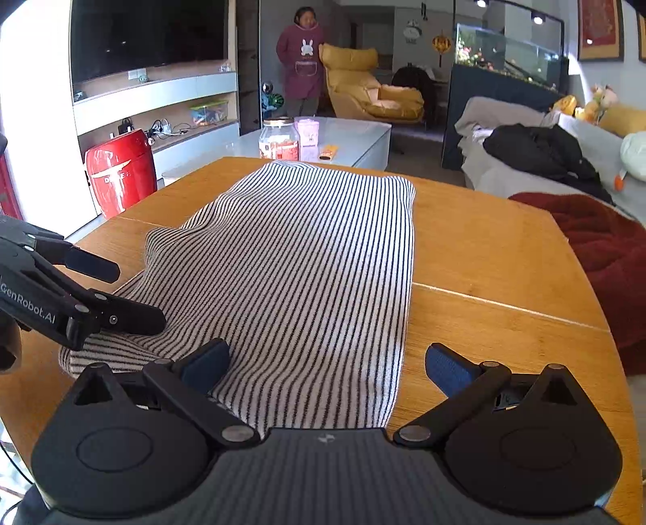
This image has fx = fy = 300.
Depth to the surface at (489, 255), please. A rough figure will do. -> 27 centimeters
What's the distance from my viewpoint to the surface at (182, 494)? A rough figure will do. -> 4 centimeters
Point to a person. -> (303, 61)
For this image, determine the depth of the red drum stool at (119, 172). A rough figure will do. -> 77 centimeters
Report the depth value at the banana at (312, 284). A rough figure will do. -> not visible
